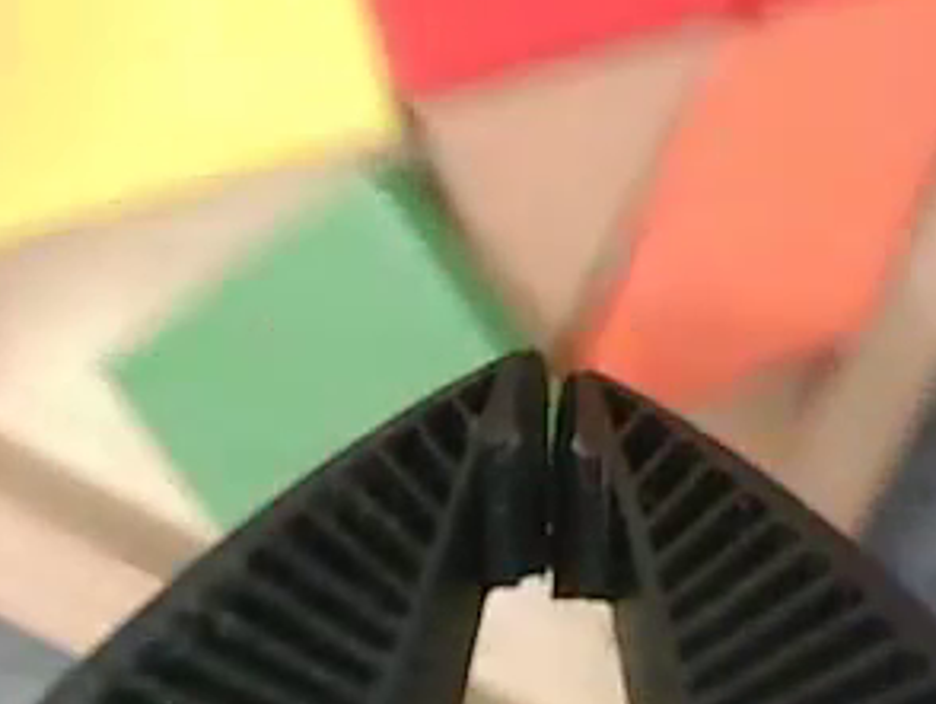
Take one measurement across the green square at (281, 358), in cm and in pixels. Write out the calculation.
True size ≈ 3.6 cm
Endpoints: (158, 437), (459, 246)
Size in the image = sqrt((459 - 158)^2 + (437 - 246)^2) = 356 px
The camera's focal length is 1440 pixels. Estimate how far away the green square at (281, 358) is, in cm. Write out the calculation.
Depth = focal length * true size / size in the image = 1440 * 3.6 / 356 = 14.6 cm
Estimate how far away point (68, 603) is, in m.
0.145
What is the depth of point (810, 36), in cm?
15.2
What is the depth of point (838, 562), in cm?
10.0
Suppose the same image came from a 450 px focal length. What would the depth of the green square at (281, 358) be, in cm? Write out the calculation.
Depth = focal length * true size / size in the image = 450 * 3.6 / 356 = 4.6 cm
